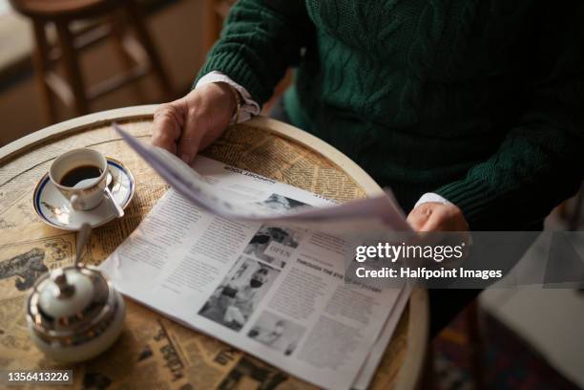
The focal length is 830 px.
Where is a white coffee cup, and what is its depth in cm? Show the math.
Location: (84, 187)
Opposite edges: (69, 151), (93, 207)
Size in the image = √((93 - 69)² + (207 - 151)²) = 61 px
Physical size ≈ 7.0 cm
Distance from the camera = focal length × physical size / size in the image = 830 × 7.0 / 61 = 95.2 cm
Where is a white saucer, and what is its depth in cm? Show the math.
Location: (74, 218)
Opposite edges: (36, 212), (134, 187)
Size in the image = √((134 - 36)² + (212 - 187)²) = 101 px
Physical size ≈ 11.7 cm
Distance from the camera = focal length × physical size / size in the image = 830 × 11.7 / 101 = 96.1 cm
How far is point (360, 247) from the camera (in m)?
0.918
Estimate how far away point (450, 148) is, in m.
1.078
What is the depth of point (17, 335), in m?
0.859
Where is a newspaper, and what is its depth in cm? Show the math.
Location: (259, 271)
Opposite edges: (150, 214), (390, 335)
Size in the image = √((390 - 150)² + (335 - 214)²) = 269 px
Physical size ≈ 28.7 cm
Distance from the camera = focal length × physical size / size in the image = 830 × 28.7 / 269 = 88.6 cm
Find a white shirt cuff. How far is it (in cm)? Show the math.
Location: (247, 98)
Opposite edges: (207, 74), (257, 114)
Size in the image = √((257 - 207)² + (114 - 74)²) = 64 px
Physical size ≈ 8.3 cm
Distance from the camera = focal length × physical size / size in the image = 830 × 8.3 / 64 = 107.6 cm
